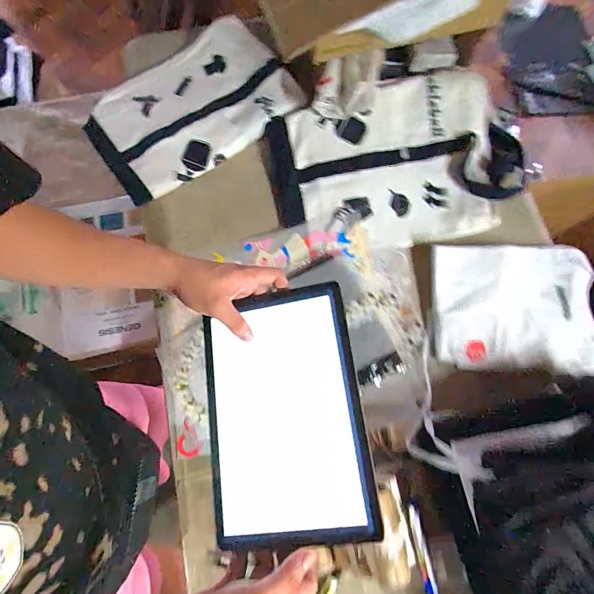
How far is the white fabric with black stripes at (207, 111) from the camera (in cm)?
68.6
